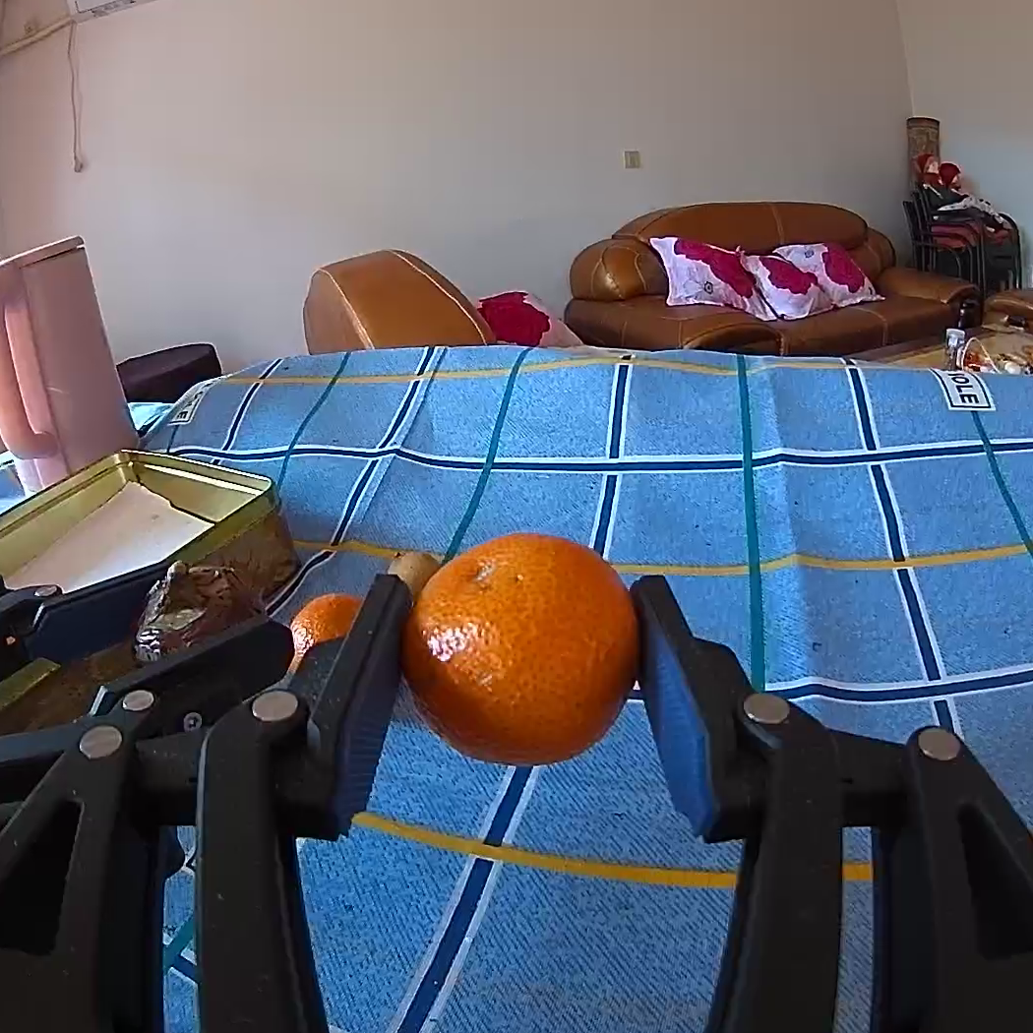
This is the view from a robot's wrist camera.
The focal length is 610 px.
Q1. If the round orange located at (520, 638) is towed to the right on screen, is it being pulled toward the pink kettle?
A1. no

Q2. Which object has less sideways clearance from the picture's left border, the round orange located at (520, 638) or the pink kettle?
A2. the pink kettle

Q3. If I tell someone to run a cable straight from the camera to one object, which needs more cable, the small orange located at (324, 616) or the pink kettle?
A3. the pink kettle

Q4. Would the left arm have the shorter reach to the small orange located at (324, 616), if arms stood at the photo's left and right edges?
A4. yes

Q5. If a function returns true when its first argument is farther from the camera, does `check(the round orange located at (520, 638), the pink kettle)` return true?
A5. no

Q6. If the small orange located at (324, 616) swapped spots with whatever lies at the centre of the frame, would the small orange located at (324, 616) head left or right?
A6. right

